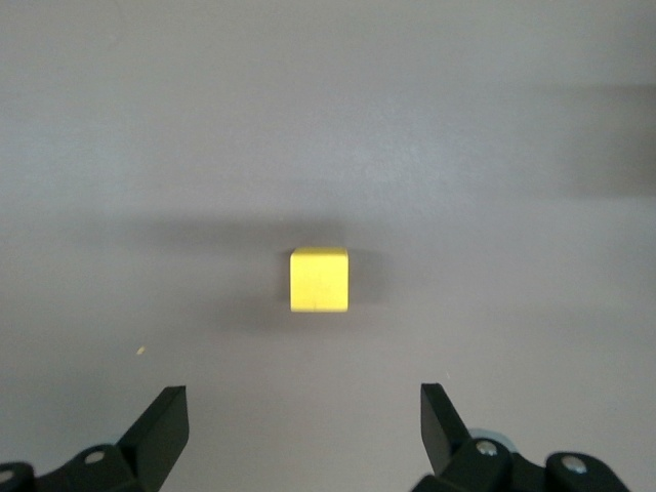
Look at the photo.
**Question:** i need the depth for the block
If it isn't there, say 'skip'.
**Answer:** 33.7 cm

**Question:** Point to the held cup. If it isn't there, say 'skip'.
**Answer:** skip

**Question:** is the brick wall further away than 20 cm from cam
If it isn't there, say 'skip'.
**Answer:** skip

